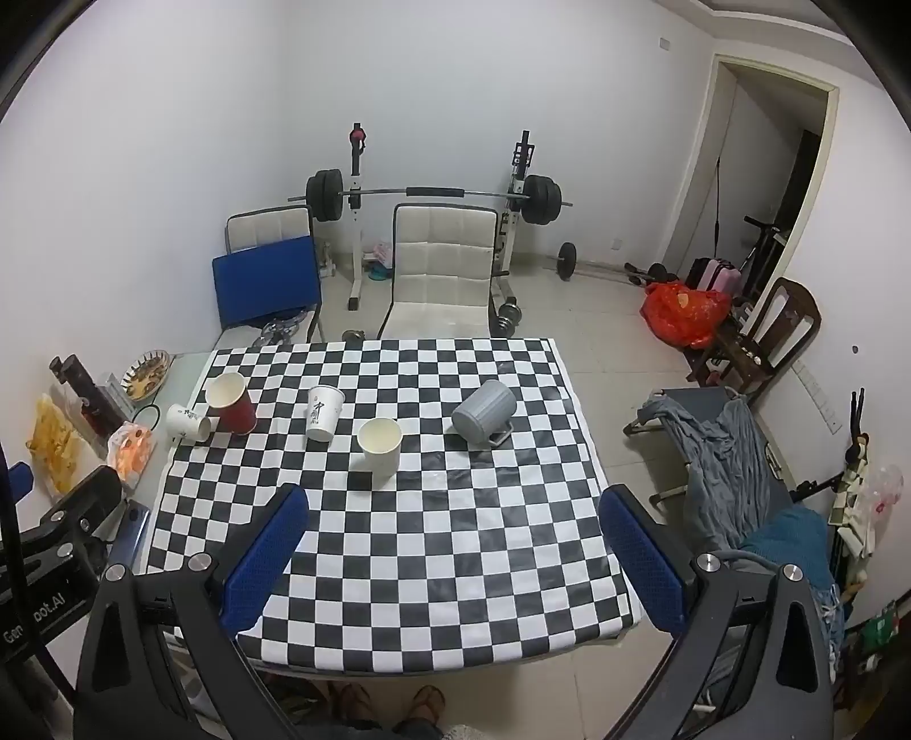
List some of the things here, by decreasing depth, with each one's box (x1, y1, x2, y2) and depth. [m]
- pink suitcase: [697, 259, 741, 295], 2.007 m
- red plastic bag: [640, 282, 732, 349], 1.942 m
- barbell: [288, 169, 573, 225], 1.807 m
- white chair: [379, 204, 498, 339], 1.319 m
- white chair: [215, 205, 326, 349], 1.213 m
- gray cloth: [638, 394, 778, 552], 1.174 m
- white paper cup: [306, 385, 344, 442], 0.618 m
- gray mug: [452, 380, 517, 447], 0.616 m
- red paper cup: [206, 372, 257, 435], 0.566 m
- white paper cup: [166, 404, 212, 442], 0.553 m
- white paper cup: [357, 418, 403, 477], 0.547 m

